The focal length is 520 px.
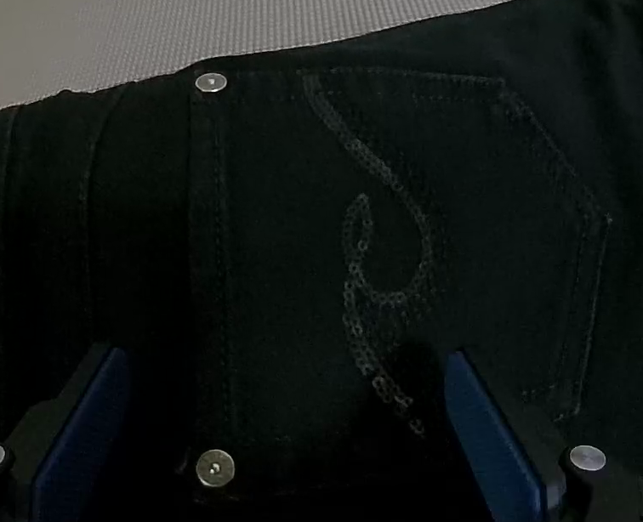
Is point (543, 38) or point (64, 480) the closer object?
point (64, 480)

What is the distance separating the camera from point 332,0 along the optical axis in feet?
0.74

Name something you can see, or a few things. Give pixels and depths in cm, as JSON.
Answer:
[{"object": "metal rivet", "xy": [217, 466], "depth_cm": 12.4}]

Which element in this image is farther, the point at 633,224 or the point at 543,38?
the point at 543,38

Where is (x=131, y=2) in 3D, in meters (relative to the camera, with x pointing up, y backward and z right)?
(0.141, -0.248, -0.104)

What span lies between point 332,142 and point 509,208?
0.06 m

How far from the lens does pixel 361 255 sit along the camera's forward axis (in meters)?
0.14

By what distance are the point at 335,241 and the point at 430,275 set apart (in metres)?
0.03

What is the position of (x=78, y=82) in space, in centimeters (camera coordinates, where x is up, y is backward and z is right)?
(8.6, -22.6, -11.9)

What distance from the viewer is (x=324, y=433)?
0.418ft

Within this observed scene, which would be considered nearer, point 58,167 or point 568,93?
point 58,167

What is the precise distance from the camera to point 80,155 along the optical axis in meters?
0.14

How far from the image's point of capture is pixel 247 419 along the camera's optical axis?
0.13 meters

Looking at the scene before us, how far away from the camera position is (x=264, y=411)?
5.06 inches

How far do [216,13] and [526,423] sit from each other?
0.749 feet

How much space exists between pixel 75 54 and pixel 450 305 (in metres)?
0.22

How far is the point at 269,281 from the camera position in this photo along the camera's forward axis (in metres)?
0.14

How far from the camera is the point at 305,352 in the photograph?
0.438ft
